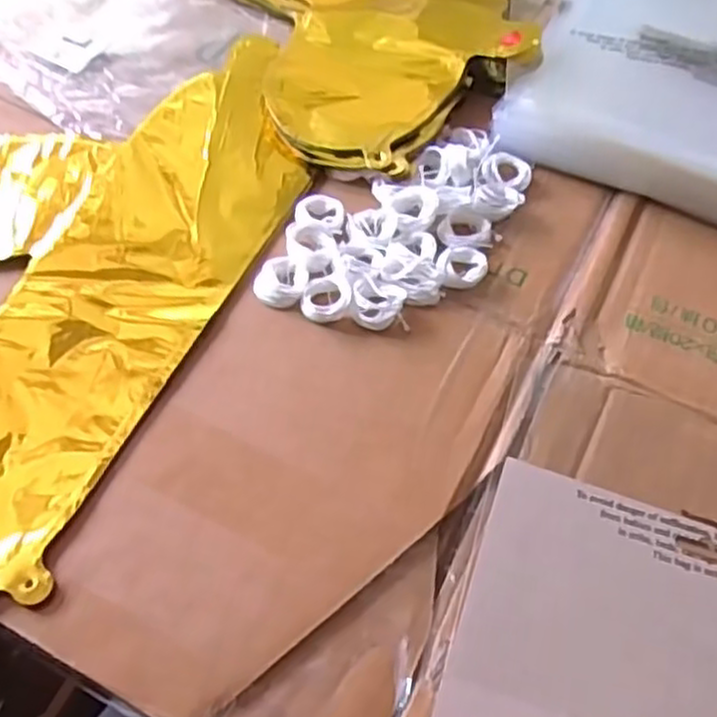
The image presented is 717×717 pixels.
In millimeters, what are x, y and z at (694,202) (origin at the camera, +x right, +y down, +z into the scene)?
(205, -95, 473)

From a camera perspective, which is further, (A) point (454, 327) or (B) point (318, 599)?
(A) point (454, 327)

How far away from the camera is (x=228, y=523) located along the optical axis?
350mm

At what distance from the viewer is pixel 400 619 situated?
33.0 cm

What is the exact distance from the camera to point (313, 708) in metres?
0.311

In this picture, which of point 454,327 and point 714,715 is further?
point 454,327

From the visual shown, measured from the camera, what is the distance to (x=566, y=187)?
19.19 inches

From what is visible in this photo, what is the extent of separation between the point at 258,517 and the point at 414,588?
77 mm

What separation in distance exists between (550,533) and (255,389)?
6.18 inches

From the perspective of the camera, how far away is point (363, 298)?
0.408 m

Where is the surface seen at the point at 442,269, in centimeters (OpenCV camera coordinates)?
(4.6, -4.9, 42.4)

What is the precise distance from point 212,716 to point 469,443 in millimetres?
168

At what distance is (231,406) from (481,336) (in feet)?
0.452

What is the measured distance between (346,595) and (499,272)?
206mm

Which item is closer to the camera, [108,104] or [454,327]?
[454,327]

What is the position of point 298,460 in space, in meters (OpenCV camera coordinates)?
(-0.028, 0.048, 0.364)

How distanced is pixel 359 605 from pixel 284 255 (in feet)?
0.642

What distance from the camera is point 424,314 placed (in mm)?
421

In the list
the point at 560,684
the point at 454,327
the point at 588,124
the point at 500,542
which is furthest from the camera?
the point at 588,124

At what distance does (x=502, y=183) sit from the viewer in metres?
0.471

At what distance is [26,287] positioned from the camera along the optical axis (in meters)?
0.410

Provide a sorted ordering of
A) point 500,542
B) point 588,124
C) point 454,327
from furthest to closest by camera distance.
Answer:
point 588,124 > point 454,327 > point 500,542

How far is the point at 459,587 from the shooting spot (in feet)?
1.113
